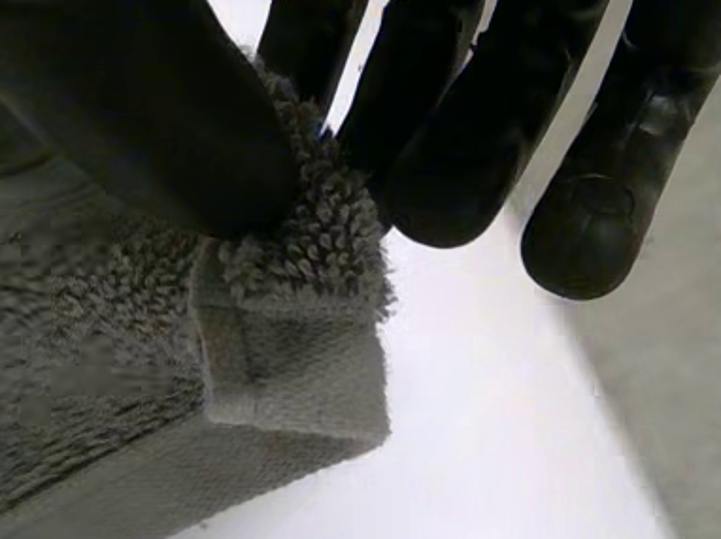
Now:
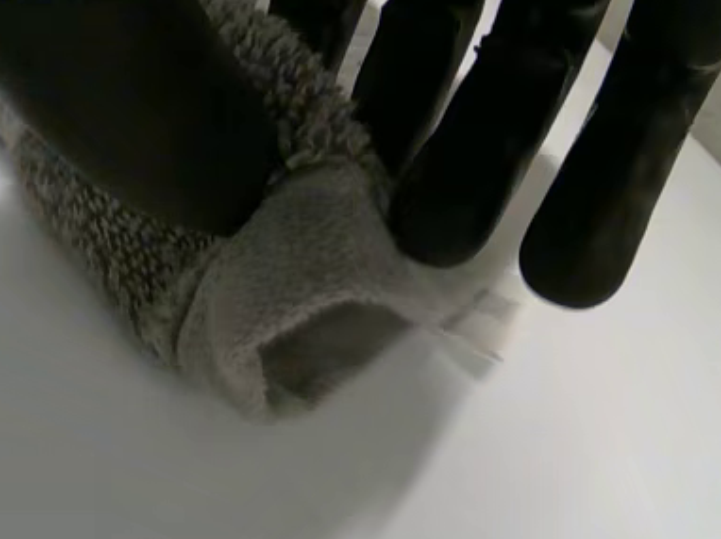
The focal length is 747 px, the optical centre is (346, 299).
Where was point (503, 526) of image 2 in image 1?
out of view
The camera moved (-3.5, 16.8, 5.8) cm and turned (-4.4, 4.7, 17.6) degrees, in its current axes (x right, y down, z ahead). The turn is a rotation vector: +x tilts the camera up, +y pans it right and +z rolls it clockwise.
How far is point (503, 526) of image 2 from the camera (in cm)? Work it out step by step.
Match in image 1: out of view, so can't triangulate
Depth ≈ 16.2 cm
